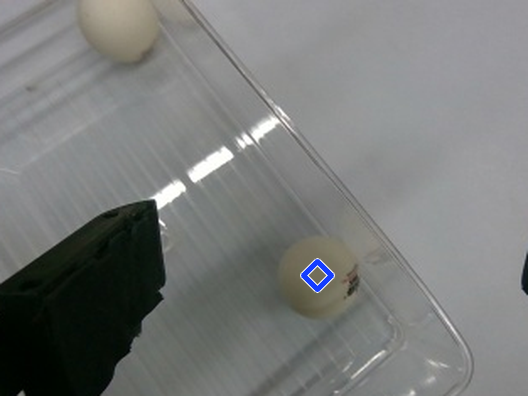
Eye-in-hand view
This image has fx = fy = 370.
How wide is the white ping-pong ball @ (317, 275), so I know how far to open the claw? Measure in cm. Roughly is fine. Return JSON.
{"answer_cm": 4}
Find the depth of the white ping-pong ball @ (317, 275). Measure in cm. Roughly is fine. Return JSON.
{"answer_cm": 17}
